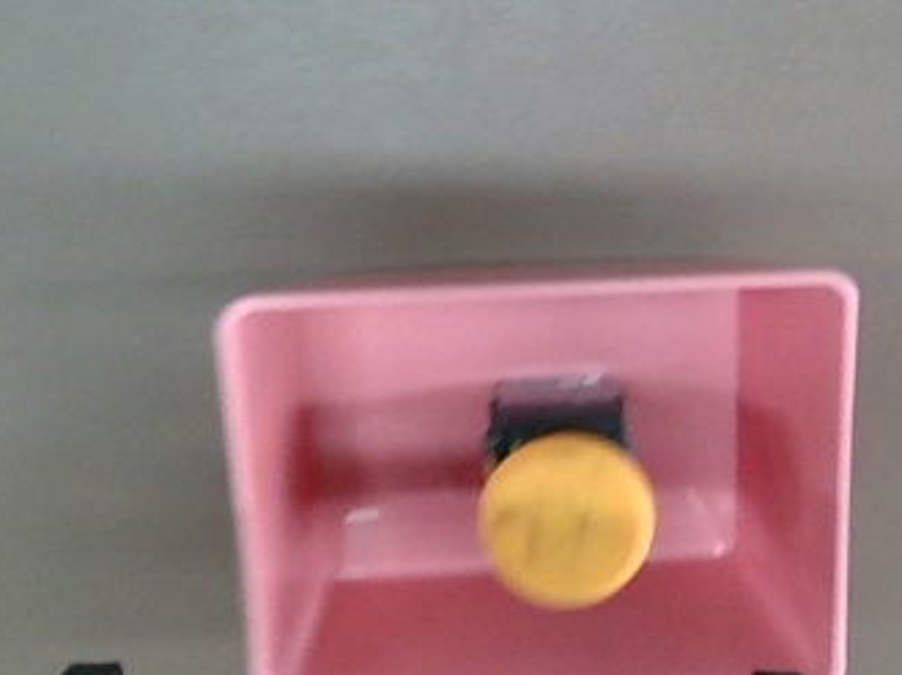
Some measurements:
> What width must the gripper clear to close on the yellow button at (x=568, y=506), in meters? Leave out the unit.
0.038
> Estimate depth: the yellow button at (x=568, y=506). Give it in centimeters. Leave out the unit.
23.3
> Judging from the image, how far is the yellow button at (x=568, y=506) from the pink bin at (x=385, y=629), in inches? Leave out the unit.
3.6
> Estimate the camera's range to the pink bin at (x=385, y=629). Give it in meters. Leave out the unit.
0.295
